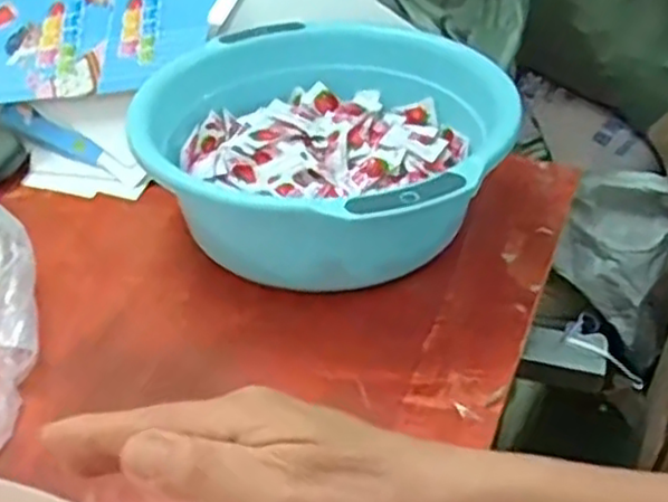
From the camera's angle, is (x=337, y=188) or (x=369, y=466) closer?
(x=369, y=466)

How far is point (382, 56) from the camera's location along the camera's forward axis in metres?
0.712

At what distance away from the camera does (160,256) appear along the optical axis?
24.61 inches

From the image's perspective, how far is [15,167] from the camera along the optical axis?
0.726 m

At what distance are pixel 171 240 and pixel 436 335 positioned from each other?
232mm

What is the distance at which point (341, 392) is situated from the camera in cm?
52.7

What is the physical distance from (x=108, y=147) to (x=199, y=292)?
0.662 ft

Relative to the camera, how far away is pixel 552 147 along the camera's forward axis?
130.8 cm

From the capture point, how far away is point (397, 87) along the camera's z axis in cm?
71.4

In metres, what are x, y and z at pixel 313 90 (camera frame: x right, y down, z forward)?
(-0.020, -0.152, 0.736)

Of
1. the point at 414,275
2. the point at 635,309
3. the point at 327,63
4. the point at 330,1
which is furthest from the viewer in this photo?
the point at 635,309

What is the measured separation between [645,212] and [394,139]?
597 mm

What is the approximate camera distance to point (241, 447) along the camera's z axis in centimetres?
26.5

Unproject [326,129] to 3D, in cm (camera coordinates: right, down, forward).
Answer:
(-0.7, -11.1, 70.8)

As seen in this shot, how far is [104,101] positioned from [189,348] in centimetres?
28.4

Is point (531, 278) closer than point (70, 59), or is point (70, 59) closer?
point (531, 278)

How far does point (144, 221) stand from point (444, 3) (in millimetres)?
546

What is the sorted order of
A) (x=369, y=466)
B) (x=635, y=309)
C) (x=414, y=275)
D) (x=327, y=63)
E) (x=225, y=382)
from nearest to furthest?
(x=369, y=466) < (x=225, y=382) < (x=414, y=275) < (x=327, y=63) < (x=635, y=309)

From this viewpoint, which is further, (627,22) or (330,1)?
(627,22)

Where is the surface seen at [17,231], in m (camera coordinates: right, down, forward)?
(-0.247, -0.015, 0.599)

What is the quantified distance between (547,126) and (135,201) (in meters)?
0.814

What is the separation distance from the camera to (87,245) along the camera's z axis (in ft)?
2.136

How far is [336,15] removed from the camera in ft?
2.744
